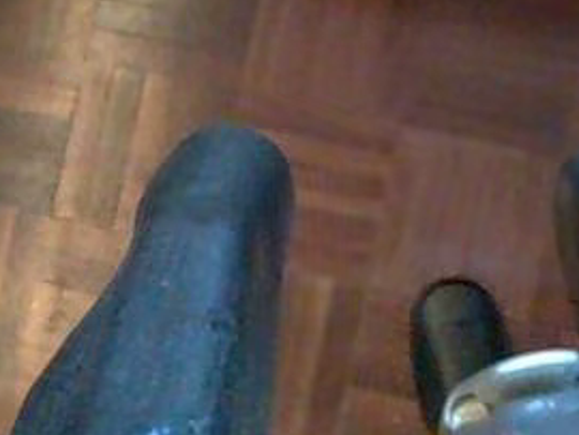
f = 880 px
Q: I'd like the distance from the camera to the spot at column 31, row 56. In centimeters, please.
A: 67.4 centimeters
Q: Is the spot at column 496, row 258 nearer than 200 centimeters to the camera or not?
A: yep
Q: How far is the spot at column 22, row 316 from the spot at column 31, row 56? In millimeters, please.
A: 199 millimeters
